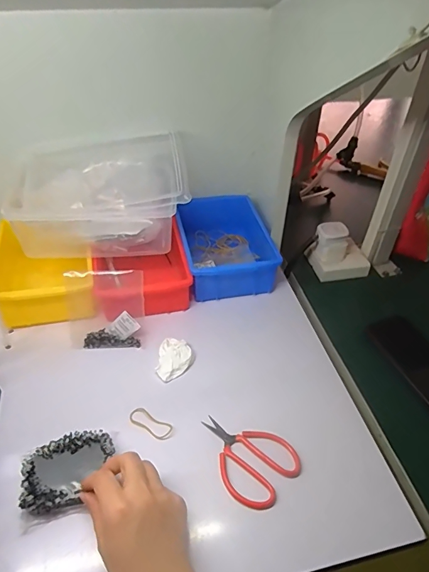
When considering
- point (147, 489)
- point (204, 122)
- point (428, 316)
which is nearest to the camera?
point (147, 489)

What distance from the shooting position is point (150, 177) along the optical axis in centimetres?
63.1

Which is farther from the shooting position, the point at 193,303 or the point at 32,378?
the point at 193,303

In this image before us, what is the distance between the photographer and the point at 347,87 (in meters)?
0.398

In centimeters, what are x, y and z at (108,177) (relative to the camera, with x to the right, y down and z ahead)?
(-15.6, -15.8, 63.5)

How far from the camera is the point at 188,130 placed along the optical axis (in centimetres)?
69.1

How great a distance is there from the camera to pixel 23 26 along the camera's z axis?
55.2cm

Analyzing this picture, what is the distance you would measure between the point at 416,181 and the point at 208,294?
36.5 cm

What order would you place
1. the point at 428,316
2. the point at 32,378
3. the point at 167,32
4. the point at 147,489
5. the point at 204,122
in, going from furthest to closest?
the point at 428,316
the point at 204,122
the point at 167,32
the point at 32,378
the point at 147,489

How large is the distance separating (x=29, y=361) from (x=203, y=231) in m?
0.361

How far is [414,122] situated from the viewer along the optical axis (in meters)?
0.593

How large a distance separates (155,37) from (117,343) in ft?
1.366

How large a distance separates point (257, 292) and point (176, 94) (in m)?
0.322

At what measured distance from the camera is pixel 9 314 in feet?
1.782

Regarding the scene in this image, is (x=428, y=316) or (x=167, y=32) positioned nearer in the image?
(x=167, y=32)

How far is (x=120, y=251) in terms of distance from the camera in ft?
1.957

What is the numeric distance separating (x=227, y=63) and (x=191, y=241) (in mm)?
268

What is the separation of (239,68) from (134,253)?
1.020 feet

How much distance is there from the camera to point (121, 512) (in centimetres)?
32.0

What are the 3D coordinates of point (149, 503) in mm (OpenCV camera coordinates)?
(-56, 185, 331)

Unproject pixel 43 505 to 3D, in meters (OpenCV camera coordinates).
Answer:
(-0.163, 0.209, 0.373)

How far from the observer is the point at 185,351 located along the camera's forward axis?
1.739 feet

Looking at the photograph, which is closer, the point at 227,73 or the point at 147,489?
the point at 147,489
